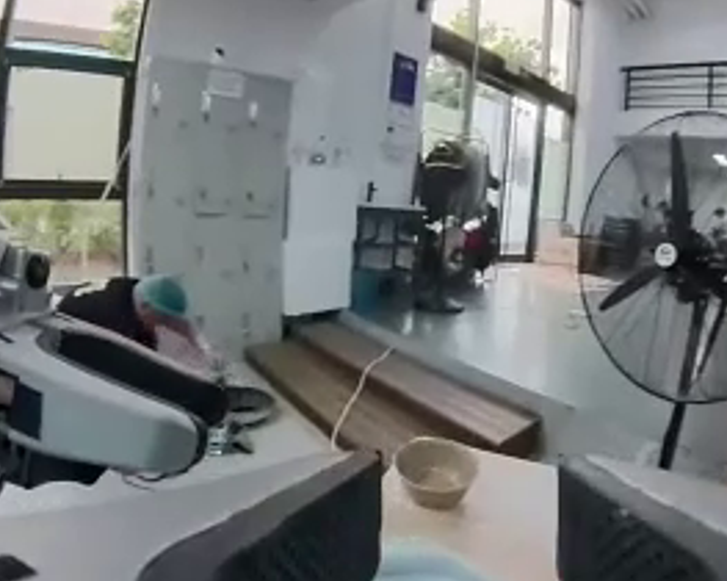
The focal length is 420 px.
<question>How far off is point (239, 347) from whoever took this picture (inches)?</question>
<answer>Somewhere near 112.0 in.</answer>
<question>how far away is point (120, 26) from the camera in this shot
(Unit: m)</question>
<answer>It's about 2.541 m away.</answer>
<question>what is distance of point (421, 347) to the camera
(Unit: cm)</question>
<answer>I'd estimate 247.3 cm.</answer>
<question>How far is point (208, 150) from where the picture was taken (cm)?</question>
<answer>About 246.8 cm from the camera.</answer>
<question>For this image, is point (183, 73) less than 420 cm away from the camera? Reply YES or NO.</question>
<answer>YES</answer>
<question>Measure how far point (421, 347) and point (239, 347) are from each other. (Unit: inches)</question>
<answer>Around 48.5 in.</answer>
